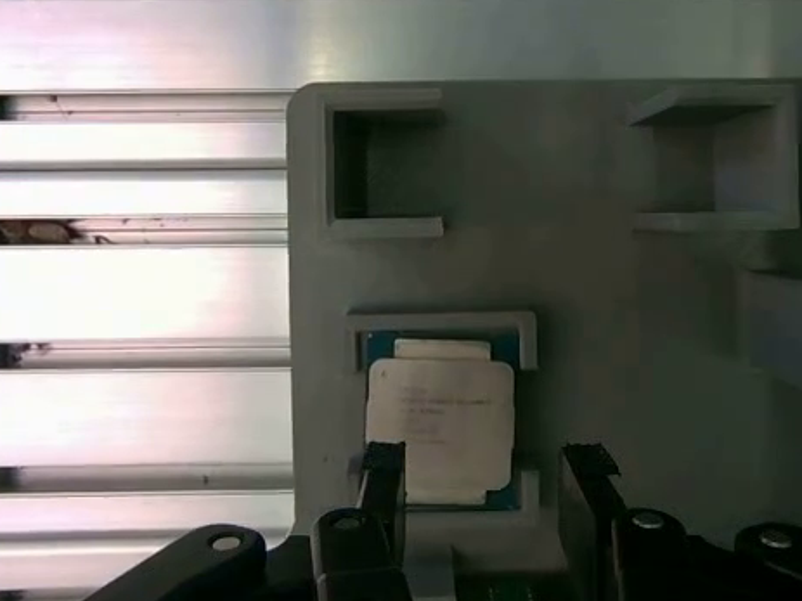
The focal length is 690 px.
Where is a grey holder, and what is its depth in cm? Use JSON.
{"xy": [724, 137], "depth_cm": 20.8}
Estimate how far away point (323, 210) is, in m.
0.176
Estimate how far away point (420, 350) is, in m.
0.202
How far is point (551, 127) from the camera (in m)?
0.216
